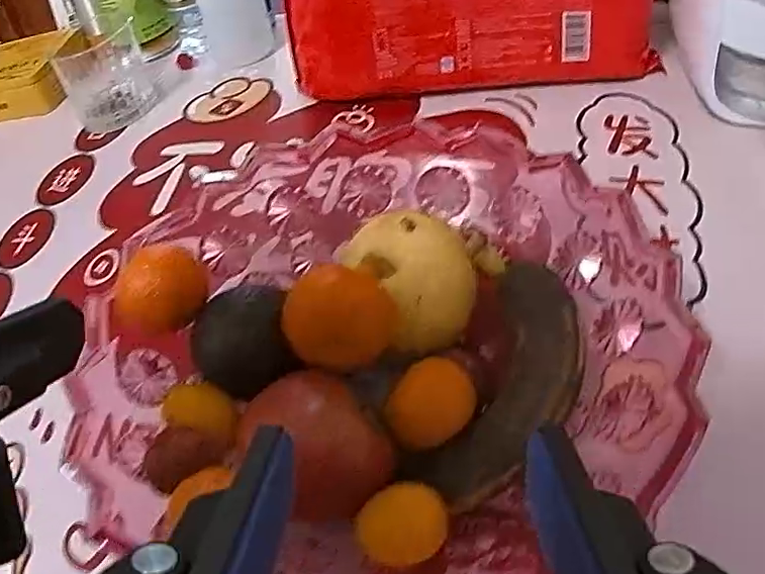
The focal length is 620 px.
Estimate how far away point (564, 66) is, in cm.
45.1
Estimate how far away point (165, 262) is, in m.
0.260
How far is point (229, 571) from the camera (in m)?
0.078
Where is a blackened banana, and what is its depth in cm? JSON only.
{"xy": [528, 381], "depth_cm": 25.3}
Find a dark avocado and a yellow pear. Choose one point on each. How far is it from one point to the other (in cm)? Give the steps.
Dark avocado: at (243, 342), depth ≈ 26.2 cm
Yellow pear: at (413, 267), depth ≈ 27.5 cm
Offset in the image plane ≈ 8.1 cm
Depth offset = 27.5 - 26.2 = 1.3 cm
Total distance = √(offset in the image plane² + depth offset²) = √(8.1² + 1.3²) = 8.2 cm
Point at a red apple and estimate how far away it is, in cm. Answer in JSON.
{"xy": [322, 442], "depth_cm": 22.6}
